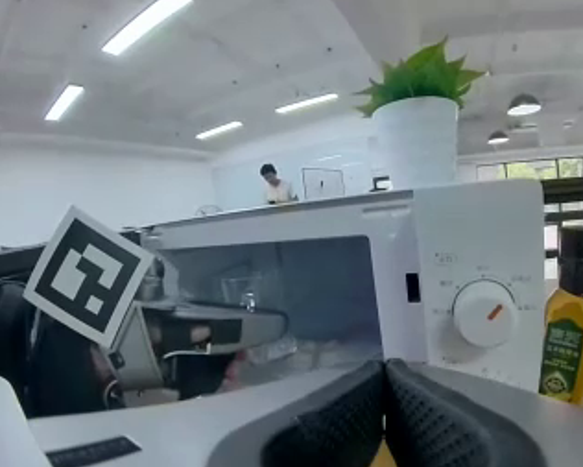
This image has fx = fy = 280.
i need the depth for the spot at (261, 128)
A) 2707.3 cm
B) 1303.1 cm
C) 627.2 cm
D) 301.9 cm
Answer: C
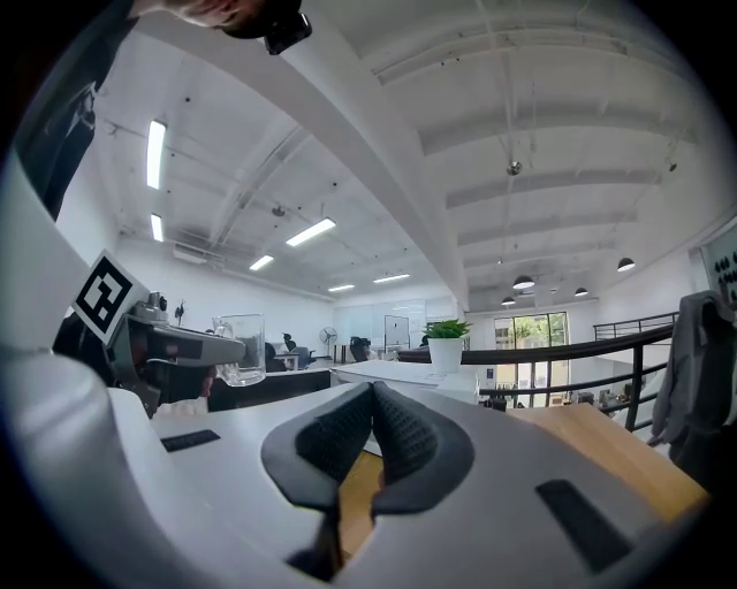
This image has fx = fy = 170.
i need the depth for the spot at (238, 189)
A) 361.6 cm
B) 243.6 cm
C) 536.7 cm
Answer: B
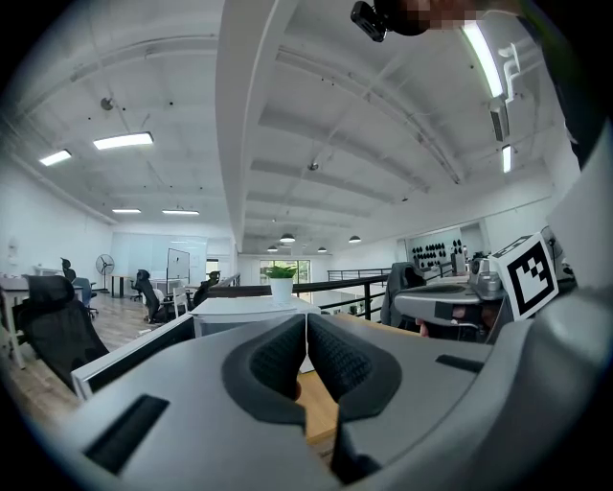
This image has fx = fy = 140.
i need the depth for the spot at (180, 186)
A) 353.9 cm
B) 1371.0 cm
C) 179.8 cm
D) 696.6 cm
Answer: A
